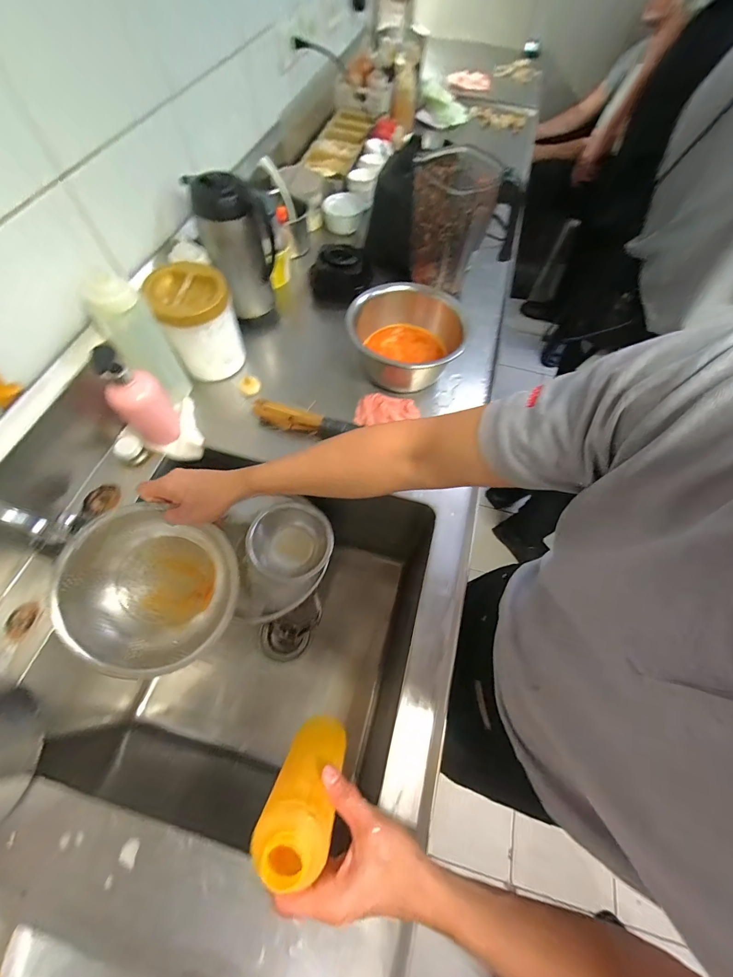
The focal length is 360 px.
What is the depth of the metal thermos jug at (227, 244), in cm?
72.7
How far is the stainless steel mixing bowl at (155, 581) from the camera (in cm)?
50.1
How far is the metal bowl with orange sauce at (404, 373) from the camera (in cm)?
72.9
